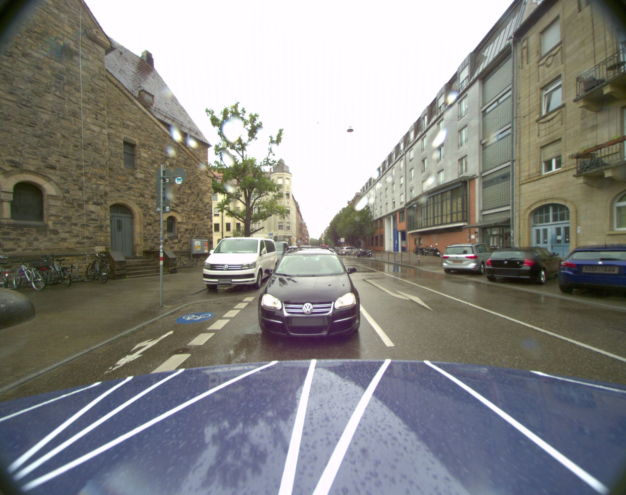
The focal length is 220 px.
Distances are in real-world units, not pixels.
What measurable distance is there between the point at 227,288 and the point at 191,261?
9.26 metres

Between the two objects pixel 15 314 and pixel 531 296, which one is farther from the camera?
pixel 531 296

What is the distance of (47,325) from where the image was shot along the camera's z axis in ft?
15.5

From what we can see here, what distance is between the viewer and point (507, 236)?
60.5 feet

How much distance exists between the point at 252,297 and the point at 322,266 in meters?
3.24

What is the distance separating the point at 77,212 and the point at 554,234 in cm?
2461

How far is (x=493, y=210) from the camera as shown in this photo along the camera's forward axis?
17645 mm

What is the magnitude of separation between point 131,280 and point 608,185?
22207 millimetres

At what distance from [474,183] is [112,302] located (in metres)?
24.9

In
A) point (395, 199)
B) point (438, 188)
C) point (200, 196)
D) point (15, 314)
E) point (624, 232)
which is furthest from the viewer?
point (395, 199)

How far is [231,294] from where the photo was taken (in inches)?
284

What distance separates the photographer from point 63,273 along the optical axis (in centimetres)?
775

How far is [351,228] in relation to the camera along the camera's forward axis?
4670 cm

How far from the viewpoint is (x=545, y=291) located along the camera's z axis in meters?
7.81

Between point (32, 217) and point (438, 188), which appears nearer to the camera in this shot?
point (32, 217)

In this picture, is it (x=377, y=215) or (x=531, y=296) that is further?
(x=377, y=215)

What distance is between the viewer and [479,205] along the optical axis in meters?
18.8

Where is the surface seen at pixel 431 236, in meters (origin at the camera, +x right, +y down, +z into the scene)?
(14.19, -1.68, 26.64)

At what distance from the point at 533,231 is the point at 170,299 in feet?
67.2

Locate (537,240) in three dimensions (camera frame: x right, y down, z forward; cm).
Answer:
(1498, -64, 1473)

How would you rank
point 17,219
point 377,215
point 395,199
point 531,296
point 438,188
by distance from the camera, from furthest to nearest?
point 377,215 → point 395,199 → point 438,188 → point 17,219 → point 531,296

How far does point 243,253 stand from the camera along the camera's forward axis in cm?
932

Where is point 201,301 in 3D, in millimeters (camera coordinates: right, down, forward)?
(-3467, 1590, 6759)
